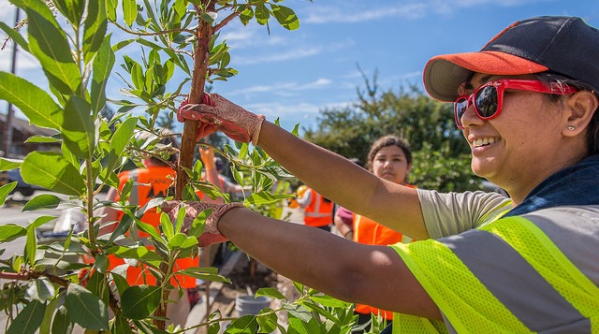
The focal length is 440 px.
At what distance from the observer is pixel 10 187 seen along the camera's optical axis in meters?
1.02

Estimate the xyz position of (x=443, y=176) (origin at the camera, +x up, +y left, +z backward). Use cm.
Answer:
(-20, -299, -927)

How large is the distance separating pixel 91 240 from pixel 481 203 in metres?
1.24

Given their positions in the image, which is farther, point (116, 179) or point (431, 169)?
point (431, 169)

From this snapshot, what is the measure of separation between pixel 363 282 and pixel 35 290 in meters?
0.63

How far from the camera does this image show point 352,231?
428 cm

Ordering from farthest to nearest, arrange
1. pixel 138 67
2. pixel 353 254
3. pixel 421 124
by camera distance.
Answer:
pixel 421 124 > pixel 138 67 > pixel 353 254

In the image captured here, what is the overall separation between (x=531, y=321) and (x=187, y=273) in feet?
2.37

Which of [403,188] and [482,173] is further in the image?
[403,188]

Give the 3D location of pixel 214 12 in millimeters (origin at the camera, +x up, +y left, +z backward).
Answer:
(405, 222, -1166)

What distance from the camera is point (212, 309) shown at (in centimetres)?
557

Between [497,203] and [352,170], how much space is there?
0.50 m

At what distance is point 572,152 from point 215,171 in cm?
226

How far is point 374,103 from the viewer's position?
18.7 m

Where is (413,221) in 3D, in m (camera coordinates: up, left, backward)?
(-0.19, -0.41, -1.59)

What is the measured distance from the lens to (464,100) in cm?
142

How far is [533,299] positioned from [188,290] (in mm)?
3417

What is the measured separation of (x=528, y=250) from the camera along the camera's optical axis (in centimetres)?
89

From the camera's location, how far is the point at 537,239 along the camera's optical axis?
89 cm

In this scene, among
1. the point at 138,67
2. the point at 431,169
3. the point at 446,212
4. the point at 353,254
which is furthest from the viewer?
the point at 431,169

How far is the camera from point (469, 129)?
1.34 metres

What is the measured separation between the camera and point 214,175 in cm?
303
